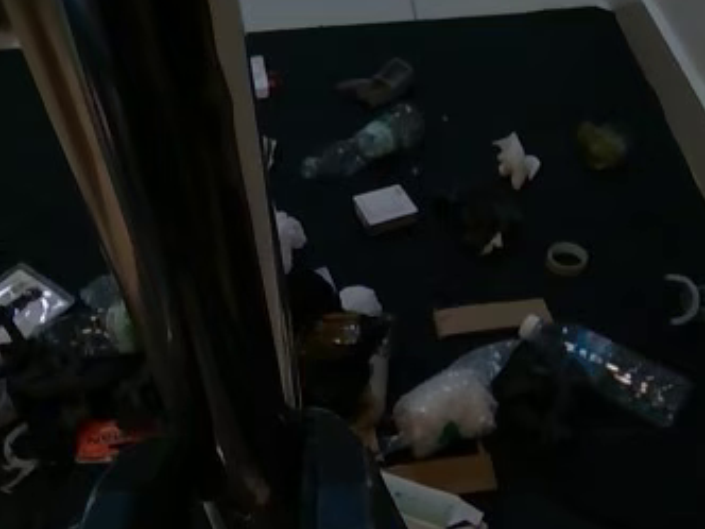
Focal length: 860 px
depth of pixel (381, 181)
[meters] 1.165
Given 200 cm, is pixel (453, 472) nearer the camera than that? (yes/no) yes
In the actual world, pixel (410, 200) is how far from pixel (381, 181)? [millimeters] 71
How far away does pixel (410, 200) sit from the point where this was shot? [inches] 43.8
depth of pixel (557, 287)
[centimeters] 100.3
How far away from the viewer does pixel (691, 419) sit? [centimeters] 85.9
